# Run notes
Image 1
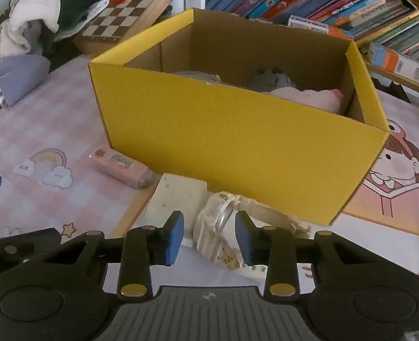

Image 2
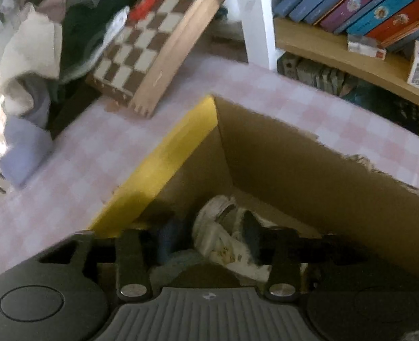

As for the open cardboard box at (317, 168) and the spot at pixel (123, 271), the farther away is the open cardboard box at (317, 168).
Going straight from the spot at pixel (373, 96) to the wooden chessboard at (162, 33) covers thirty-two centimetres.
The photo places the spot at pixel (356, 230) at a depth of fifteen centimetres.
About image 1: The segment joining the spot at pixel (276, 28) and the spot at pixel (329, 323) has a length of thirty-four centimetres.
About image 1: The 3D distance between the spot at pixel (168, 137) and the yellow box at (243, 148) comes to six centimetres.
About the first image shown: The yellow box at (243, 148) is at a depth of nineteen centimetres.
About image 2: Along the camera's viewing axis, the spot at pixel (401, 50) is twenty-three centimetres out.
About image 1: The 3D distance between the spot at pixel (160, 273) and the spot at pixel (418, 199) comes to thirty-one centimetres.
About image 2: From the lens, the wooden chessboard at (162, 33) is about twenty-nine centimetres away.
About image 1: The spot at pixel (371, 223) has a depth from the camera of twenty-two centimetres.
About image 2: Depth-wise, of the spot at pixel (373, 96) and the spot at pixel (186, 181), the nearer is the spot at pixel (186, 181).
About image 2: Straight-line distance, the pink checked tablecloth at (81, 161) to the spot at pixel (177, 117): fifteen centimetres.
